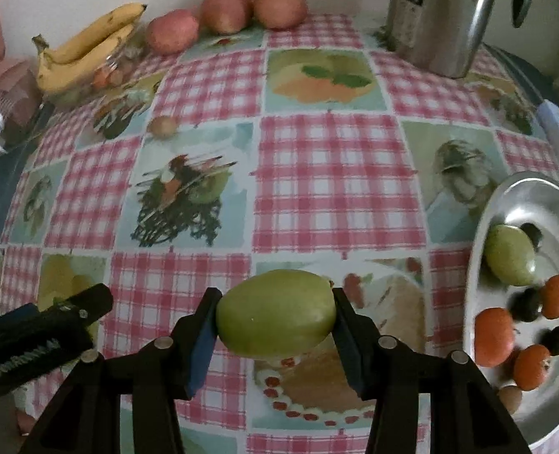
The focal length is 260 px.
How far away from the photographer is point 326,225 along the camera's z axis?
0.17 metres

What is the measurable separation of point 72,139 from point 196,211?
0.831 feet

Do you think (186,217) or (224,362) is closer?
(224,362)

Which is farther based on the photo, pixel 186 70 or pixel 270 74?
pixel 186 70

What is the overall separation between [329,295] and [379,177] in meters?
0.12

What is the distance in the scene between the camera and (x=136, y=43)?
273mm

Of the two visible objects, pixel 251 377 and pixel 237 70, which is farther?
pixel 237 70

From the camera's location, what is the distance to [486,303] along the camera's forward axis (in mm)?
138

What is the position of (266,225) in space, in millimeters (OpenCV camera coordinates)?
(-9, -1, 180)

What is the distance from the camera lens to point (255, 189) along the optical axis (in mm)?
190

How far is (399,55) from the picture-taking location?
24.3 centimetres

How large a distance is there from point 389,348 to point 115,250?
212mm

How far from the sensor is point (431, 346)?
0.14 metres

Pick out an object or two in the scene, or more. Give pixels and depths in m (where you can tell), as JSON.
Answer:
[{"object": "green fruit", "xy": [276, 313], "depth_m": 0.094}, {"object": "silver plate", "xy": [541, 192]}, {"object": "steel thermos jug", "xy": [441, 4]}]

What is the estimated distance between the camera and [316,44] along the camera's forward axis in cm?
25.6

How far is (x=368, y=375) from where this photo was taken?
69 mm

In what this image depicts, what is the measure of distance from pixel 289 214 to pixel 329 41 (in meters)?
0.24

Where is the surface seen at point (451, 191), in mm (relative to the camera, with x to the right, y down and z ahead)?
(140, -29, 173)
